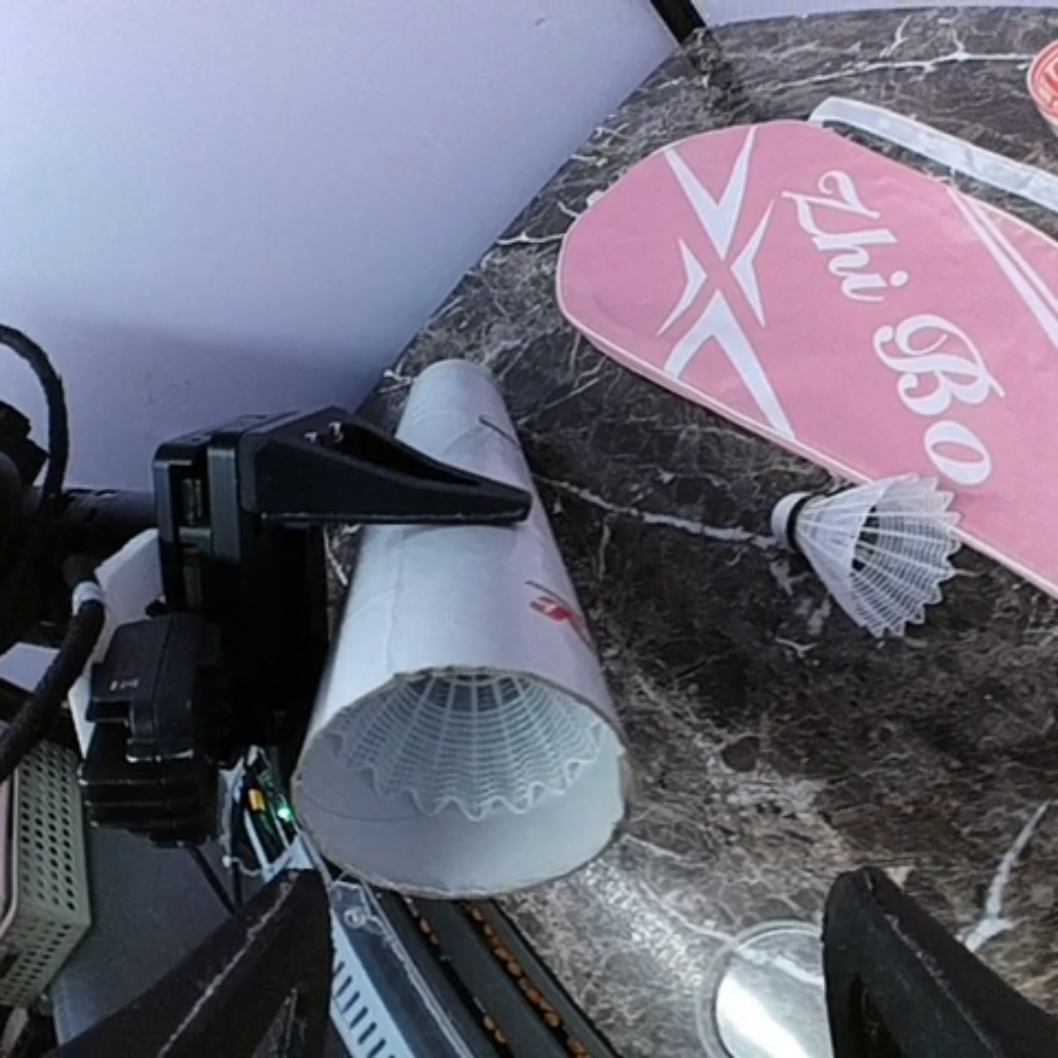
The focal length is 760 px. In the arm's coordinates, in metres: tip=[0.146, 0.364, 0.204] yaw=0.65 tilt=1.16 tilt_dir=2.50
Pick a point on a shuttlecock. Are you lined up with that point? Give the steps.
Shuttlecock: at (882, 538)
Spot straight below the gripper: (880, 950)
Error right in the picture ≈ 0.032 m
Error up in the picture ≈ 0.163 m
Picture right, in the arm's axes = (cos(yaw), sin(yaw)) = (cos(0.65), sin(0.65)) = (0.796, 0.605)
Picture up, in the arm's axes = (-sin(yaw), cos(yaw)) = (-0.605, 0.796)
Move = error right × picture right + error up × picture up = 0.032 × (0.796, 0.605) + 0.163 × (-0.605, 0.796) = (-0.073, 0.149) m
Target = tip + move = (0.146, 0.364) + (-0.073, 0.149) = (0.073, 0.513) m
Length of the move = √((-0.073)² + 0.149²) = 0.166 m
Lined up (within 0.02 m)? 0.166 ≥ 0.02, so no
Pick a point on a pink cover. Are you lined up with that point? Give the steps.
Pink cover: at (787, 276)
Spot straight below the gripper: (880, 950)
Error right in the picture ≈ 0.027 m, after correcting for the viewing angle (in raw pixels, the point is left of the landing spot)
Error up in the picture ≈ 0.353 m
Picture right, in the arm's axes = (cos(yaw), sin(yaw)) = (cos(0.65), sin(0.65)) = (0.796, 0.605)
Picture up, in the arm's axes = (-sin(yaw), cos(yaw)) = (-0.605, 0.796)
Move = error right × picture right + error up × picture up = 0.027 × (0.796, 0.605) + 0.353 × (-0.605, 0.796) = (-0.192, 0.297) m
Target = tip + move = (0.146, 0.364) + (-0.192, 0.297) = (-0.046, 0.661) m
Length of the move = √((-0.192)² + 0.297²) = 0.354 m
Lined up (within 0.02 m)? 0.354 ≥ 0.02, so no
